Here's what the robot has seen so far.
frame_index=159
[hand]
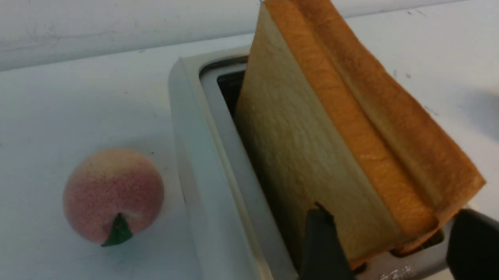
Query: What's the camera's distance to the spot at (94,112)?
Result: 40.7 cm.
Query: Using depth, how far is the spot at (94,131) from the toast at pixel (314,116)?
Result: 31.7 cm.
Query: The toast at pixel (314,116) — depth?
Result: 13.9 cm.
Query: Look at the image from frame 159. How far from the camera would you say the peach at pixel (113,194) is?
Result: 27.6 cm.
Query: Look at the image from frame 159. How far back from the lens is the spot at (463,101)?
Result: 46.4 cm.
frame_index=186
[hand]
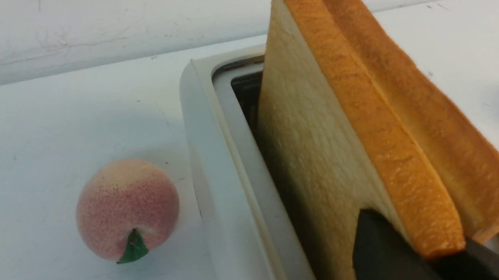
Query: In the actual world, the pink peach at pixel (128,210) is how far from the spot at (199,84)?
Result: 12.1 cm.
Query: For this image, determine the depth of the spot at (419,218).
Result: 9.3 cm.
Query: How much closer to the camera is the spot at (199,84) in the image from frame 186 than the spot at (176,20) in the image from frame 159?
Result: 28.2 cm.
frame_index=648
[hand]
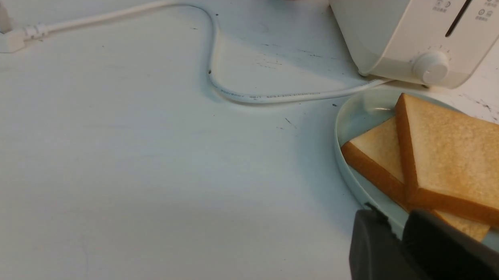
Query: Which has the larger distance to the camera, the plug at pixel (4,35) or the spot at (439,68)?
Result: The spot at (439,68).
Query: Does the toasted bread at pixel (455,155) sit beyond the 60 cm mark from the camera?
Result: Nope.
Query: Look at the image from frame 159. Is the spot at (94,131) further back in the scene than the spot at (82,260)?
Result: Yep.
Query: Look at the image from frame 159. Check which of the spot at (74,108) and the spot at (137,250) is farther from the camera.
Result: The spot at (74,108).
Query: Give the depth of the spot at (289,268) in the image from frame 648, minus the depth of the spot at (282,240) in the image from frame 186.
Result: 7.1 cm.
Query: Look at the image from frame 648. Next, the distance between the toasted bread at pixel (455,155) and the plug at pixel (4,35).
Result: 36.7 cm.
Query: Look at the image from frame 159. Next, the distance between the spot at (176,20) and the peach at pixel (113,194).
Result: 29.2 cm.
